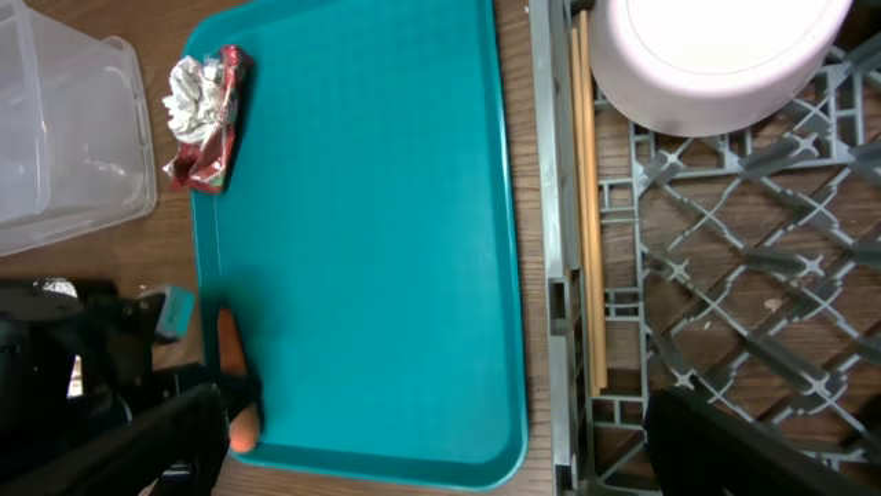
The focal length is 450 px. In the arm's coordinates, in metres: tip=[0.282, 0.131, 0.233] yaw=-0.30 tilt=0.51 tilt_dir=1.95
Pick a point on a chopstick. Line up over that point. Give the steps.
Chopstick: pixel (582, 83)
Going straight down, the gripper lands at: (547, 282)
Gap right in the image ≈ 0.022 m
Gap up in the image ≈ 0.130 m
Image right, in the arm's axes = (cos(yaw), sin(yaw)) = (cos(-0.30), sin(-0.30)) = (0.955, -0.296)
Image up, in the arm's axes = (-sin(yaw), cos(yaw)) = (0.296, 0.955)
Move = gap right × image right + gap up × image up = 0.022 × (0.955, -0.296) + 0.130 × (0.296, 0.955) = (0.059, 0.118) m
Goal = tip + move = (0.282, 0.131) + (0.059, 0.118) = (0.341, 0.249) m
Length of the move = √(0.059² + 0.118²) = 0.132 m
Already lined up (within 0.02 m)? 0.132 ≥ 0.02, so no
